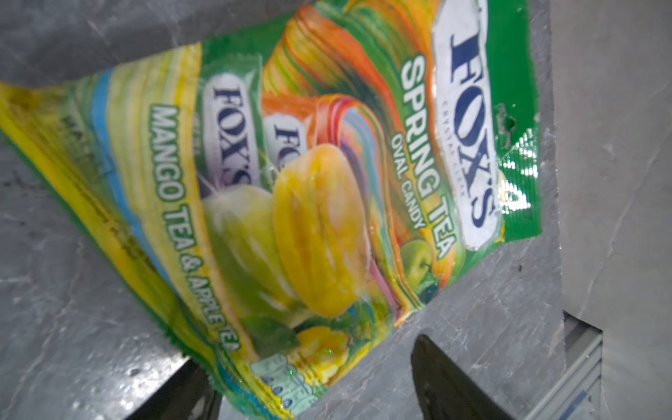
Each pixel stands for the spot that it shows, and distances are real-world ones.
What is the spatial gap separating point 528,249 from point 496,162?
4.42 inches

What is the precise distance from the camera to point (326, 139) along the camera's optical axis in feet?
0.22

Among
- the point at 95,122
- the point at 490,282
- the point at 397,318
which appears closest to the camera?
the point at 95,122

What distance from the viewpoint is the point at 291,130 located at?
62mm

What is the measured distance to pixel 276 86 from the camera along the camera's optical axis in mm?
61

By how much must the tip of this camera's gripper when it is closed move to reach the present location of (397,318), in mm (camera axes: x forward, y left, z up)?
(4, -32, 8)

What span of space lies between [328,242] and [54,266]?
8.7 cm

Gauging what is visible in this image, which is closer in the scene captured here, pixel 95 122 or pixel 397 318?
pixel 95 122

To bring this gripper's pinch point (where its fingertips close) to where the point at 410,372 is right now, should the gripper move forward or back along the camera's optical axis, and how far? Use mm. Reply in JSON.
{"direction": "forward", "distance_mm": 57}

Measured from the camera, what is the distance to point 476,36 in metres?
0.08

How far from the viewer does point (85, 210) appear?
2.37 inches

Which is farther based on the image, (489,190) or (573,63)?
(573,63)

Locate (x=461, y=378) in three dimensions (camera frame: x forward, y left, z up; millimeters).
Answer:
(66, -39, -45)

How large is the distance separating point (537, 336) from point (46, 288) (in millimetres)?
317

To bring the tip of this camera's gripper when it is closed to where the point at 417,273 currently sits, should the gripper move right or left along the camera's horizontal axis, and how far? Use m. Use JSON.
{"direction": "right", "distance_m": 0.040}

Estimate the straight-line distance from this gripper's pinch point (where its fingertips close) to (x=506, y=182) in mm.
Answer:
108

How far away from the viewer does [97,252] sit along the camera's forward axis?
0.255 ft

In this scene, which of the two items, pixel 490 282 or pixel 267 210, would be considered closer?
pixel 267 210

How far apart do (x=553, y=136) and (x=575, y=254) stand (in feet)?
0.53

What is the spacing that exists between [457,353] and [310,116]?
0.611ft

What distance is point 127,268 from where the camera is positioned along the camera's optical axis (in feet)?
0.21

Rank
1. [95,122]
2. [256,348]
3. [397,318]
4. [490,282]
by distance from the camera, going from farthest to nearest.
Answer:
[490,282] > [397,318] > [256,348] > [95,122]

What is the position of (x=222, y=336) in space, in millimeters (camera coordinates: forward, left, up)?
(72, 30, -36)

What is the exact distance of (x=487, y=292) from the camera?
6.49 inches

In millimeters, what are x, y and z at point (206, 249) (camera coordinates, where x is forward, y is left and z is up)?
(62, 30, -10)

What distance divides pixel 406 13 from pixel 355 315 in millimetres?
93

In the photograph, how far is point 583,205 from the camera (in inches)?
8.44
